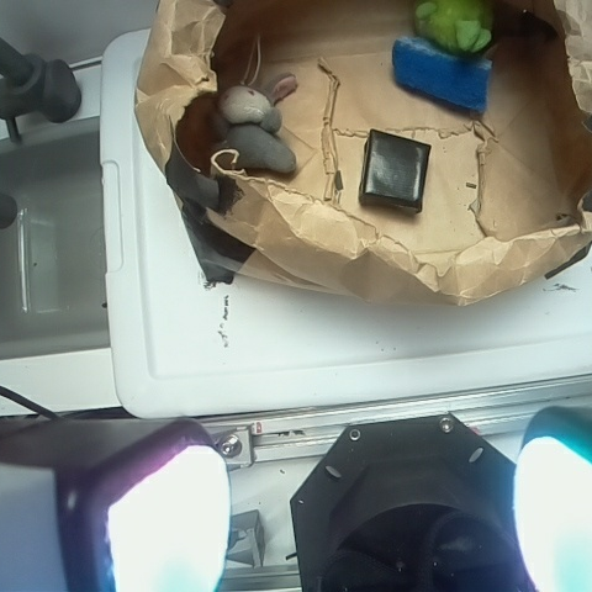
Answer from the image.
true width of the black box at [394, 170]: 4 cm
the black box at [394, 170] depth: 27 cm
